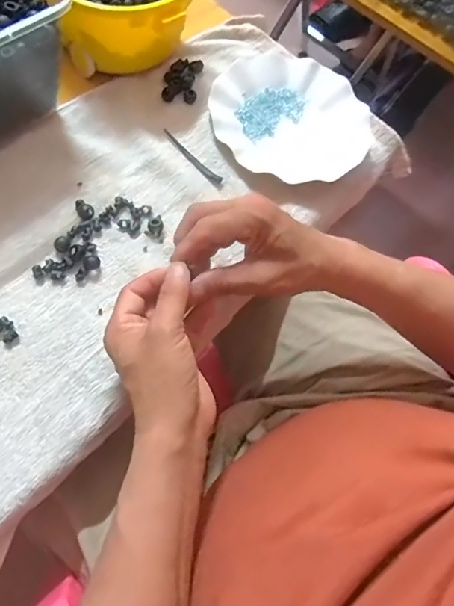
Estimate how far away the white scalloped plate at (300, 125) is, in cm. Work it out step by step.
Edge pixels: (209, 114), (371, 114)
Real size ≈ 18.6 cm
Size in the image = 371 − 209 = 162 px
Focal length ≈ 470 px
Depth = focal length × real size ÷ size in the image = 470 × 18.6 ÷ 162 = 54.0 cm
